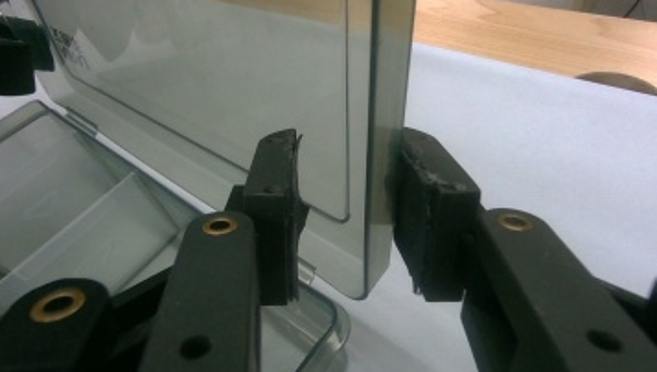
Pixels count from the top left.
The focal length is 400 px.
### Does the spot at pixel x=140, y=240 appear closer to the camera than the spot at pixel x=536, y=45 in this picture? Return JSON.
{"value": true}

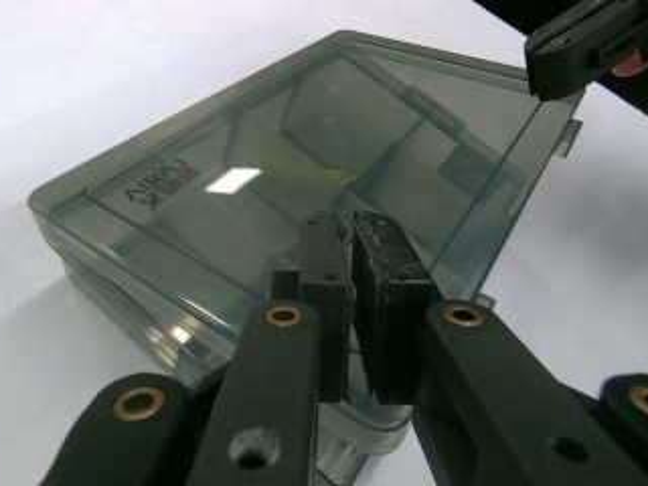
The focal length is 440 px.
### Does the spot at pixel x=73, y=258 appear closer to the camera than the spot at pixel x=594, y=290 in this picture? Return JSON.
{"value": true}

